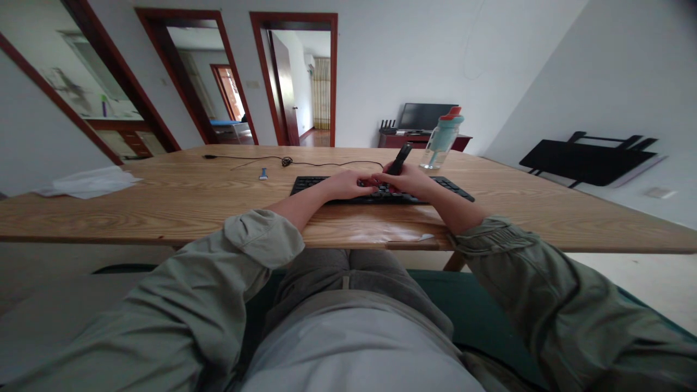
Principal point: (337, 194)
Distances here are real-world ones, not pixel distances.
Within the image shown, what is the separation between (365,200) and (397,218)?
0.283 feet

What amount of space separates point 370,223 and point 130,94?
2823 mm

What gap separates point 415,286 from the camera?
0.43 m

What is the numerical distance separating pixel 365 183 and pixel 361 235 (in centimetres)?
15.0

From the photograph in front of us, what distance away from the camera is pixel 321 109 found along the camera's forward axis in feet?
17.73

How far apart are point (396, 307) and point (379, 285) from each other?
0.276ft

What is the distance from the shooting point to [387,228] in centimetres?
30.2

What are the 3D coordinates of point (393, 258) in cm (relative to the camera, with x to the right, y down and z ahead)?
(17.9, 27.2, 53.7)

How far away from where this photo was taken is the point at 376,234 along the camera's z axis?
288mm

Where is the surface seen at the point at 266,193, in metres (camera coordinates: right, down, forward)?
(-0.176, -0.001, 0.414)

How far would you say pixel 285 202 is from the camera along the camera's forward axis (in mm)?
273

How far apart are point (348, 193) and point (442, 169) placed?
47.2 centimetres

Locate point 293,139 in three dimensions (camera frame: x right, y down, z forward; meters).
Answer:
(-0.767, -1.224, 2.896)

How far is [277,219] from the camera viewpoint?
0.724 ft

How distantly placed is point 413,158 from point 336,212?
505mm

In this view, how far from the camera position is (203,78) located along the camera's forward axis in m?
4.46

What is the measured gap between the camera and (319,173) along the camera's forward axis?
53.3 centimetres

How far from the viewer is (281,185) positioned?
454mm
